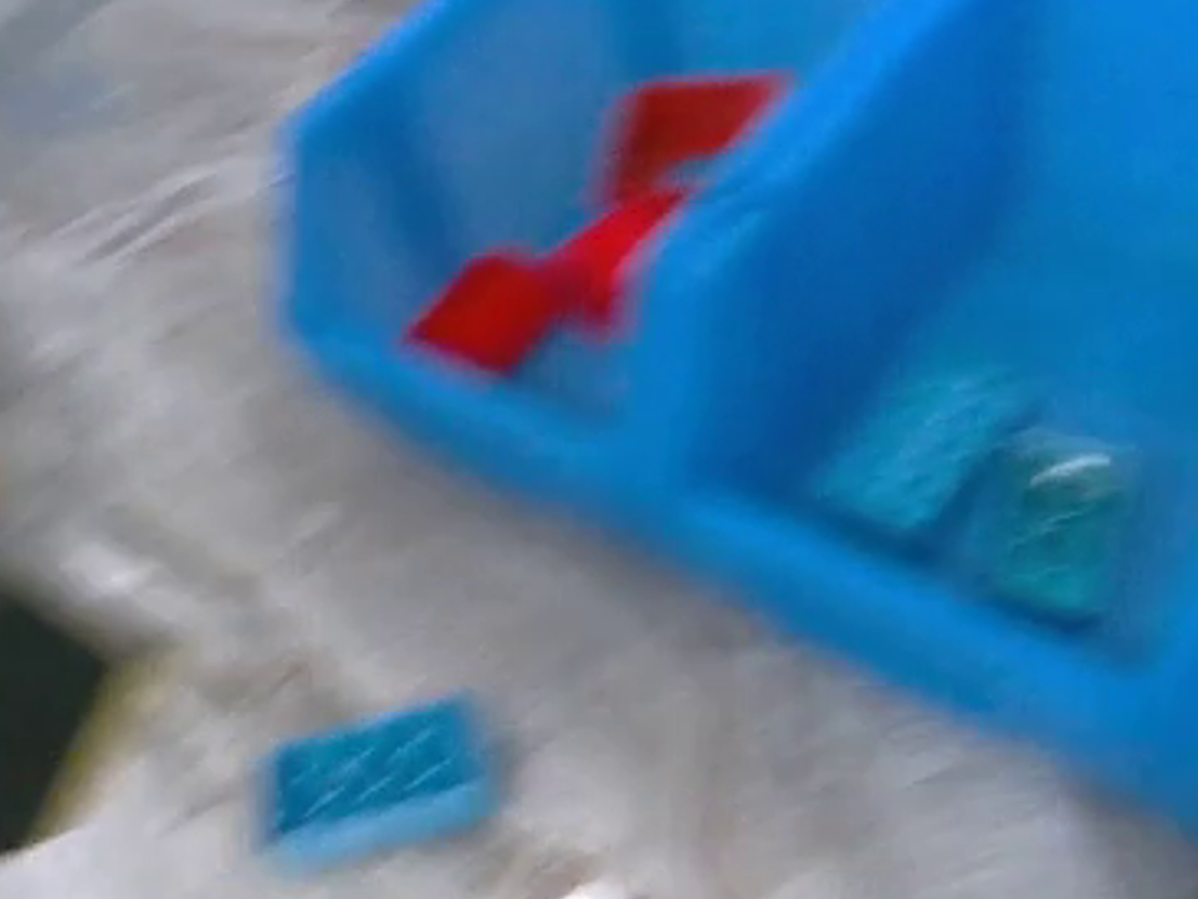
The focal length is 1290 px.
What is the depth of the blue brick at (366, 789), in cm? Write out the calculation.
Actual size ≈ 6.6 cm
Edge pixels: (267, 814), (490, 758)
Size in pixels = √((490 − 267)² + (814 − 758)²) = 230 px
Depth = focal length × actual size / size in pixels = 1290 × 6.6 / 230 = 37.0 cm
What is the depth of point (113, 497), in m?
0.48
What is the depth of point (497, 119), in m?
0.45
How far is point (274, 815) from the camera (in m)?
0.36
